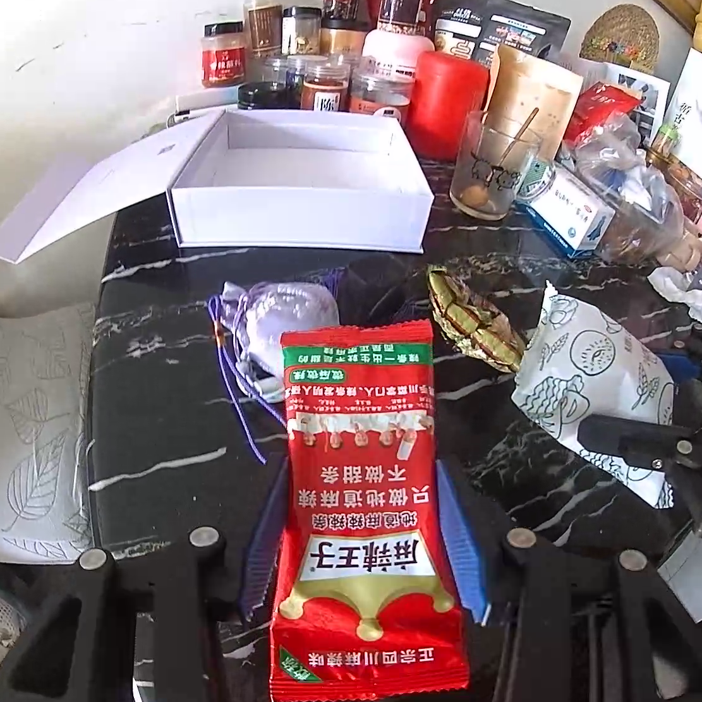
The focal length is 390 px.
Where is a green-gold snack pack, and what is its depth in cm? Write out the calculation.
Pixel: (471, 323)
Endpoints: (453, 343), (490, 301)
Size in the image = √((490 - 453)² + (343 - 301)²) = 56 px
Real size ≈ 3.7 cm
Distance from the camera = focal length × real size / size in the image = 390 × 3.7 / 56 = 25.8 cm
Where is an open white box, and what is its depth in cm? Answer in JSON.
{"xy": [300, 194], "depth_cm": 29.6}
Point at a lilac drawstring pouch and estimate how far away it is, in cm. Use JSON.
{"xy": [284, 314], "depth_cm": 22.7}
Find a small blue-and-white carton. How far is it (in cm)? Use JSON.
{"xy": [572, 213], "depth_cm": 38.4}
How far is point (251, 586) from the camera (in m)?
0.07
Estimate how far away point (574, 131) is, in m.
0.45
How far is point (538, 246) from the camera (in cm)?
40.4
